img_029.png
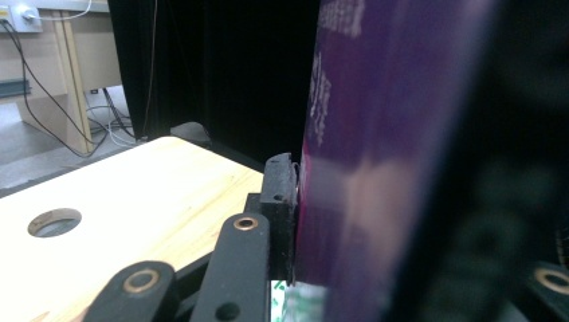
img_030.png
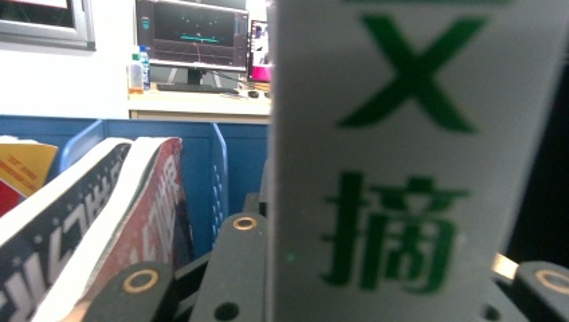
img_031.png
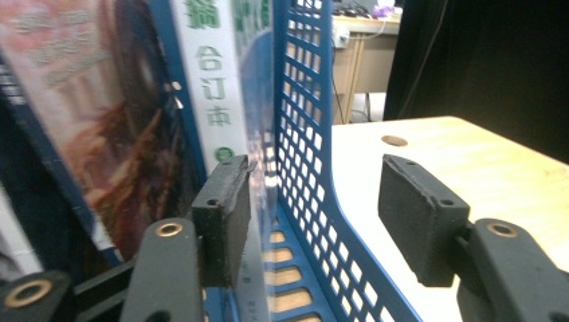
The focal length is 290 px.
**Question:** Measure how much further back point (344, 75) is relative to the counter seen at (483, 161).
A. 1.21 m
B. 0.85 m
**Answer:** A. 1.21 m

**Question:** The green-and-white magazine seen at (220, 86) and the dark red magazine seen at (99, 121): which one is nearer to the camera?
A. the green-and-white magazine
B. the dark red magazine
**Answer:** A. the green-and-white magazine

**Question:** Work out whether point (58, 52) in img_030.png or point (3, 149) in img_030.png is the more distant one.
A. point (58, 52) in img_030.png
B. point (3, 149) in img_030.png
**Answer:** A. point (58, 52) in img_030.png

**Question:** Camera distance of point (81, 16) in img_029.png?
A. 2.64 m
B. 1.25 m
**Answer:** B. 1.25 m

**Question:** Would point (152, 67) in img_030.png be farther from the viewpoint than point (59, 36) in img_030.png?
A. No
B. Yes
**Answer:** B. Yes

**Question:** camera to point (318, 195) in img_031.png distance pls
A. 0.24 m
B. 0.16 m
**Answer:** A. 0.24 m

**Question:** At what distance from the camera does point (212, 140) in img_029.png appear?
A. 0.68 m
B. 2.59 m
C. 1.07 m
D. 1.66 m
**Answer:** D. 1.66 m

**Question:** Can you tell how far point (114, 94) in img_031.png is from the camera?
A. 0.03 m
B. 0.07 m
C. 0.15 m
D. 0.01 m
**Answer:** C. 0.15 m

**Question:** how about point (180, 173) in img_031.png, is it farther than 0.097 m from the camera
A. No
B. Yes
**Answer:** B. Yes

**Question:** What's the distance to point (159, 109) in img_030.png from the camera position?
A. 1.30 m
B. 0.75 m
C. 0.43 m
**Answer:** A. 1.30 m

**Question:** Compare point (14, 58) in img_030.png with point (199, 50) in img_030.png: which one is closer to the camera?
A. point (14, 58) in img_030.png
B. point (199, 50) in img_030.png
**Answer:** A. point (14, 58) in img_030.png

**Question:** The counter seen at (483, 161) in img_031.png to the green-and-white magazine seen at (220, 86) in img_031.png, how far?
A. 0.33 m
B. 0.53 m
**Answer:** B. 0.53 m

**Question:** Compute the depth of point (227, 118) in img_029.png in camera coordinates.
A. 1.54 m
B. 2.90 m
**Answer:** A. 1.54 m

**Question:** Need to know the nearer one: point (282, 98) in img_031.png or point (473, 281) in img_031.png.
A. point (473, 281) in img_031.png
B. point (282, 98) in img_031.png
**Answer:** A. point (473, 281) in img_031.png

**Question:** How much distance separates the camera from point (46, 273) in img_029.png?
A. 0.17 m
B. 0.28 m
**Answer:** B. 0.28 m

